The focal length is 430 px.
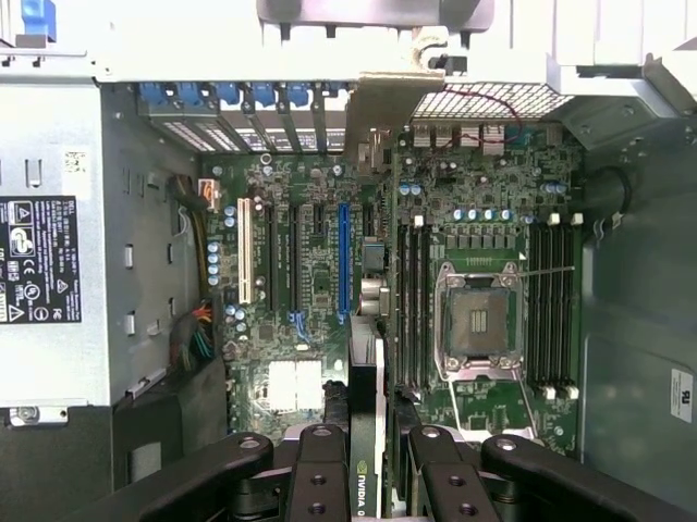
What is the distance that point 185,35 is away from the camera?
14.50 inches

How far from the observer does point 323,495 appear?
0.261 feet

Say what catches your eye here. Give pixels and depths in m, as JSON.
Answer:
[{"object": "motherboard", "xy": [315, 272], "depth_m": 0.363}]

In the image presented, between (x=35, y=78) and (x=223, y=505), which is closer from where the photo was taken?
(x=223, y=505)

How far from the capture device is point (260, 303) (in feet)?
1.19

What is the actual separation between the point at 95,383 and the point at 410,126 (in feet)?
0.91

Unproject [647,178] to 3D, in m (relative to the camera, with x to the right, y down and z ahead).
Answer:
(0.207, -0.060, 0.292)

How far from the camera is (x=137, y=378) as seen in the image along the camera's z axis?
249 millimetres

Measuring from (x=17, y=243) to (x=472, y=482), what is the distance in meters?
0.23

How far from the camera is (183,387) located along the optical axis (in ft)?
0.86

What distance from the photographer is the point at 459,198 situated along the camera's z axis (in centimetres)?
36.4

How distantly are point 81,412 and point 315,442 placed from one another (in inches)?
6.89

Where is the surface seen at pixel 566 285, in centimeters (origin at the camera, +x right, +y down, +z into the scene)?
(18.9, 1.7, 36.8)

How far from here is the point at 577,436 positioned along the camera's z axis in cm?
37.5

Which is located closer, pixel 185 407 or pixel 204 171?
pixel 185 407

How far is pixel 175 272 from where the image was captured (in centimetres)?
31.3

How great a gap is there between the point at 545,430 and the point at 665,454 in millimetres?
107

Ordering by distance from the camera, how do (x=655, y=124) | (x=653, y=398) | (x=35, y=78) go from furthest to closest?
(x=653, y=398) → (x=655, y=124) → (x=35, y=78)
